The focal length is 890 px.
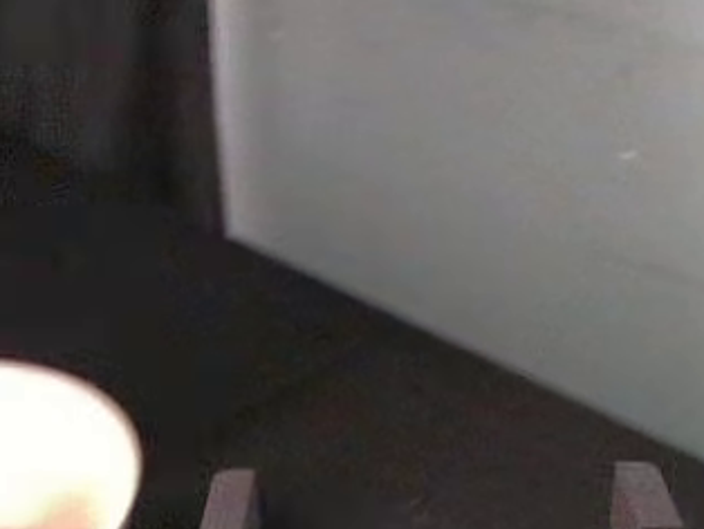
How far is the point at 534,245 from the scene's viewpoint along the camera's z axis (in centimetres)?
81.3

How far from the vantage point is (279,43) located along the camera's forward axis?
0.946 metres

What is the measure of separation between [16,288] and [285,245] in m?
0.515

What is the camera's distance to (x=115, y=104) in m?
0.951

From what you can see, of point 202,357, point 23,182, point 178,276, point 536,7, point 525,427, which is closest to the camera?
point 525,427

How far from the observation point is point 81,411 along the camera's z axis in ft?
1.027

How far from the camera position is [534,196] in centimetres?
79.5

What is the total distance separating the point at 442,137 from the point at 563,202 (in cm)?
13.7

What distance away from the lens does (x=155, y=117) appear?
3.070ft

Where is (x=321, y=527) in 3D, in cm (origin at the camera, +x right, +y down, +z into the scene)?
(-1.2, 11.0, 38.5)

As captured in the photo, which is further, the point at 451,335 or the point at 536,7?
the point at 451,335

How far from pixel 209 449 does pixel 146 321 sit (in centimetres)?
11.7

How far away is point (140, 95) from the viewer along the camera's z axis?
3.083 feet

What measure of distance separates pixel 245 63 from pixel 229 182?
154 mm

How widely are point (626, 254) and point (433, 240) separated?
20.5 cm

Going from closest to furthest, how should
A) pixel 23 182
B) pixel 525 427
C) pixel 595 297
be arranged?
pixel 525 427, pixel 23 182, pixel 595 297

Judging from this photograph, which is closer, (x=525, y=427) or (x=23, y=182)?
(x=525, y=427)

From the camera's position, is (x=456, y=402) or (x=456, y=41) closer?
(x=456, y=402)

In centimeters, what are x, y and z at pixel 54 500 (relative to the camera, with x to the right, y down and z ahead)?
(-10.4, 8.2, 32.2)

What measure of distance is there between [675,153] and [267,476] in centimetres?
45.3

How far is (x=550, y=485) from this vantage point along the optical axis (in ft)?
1.346

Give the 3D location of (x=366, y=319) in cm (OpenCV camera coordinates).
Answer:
(0.9, 3.1, 52.2)

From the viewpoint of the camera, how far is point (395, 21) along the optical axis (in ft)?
2.740
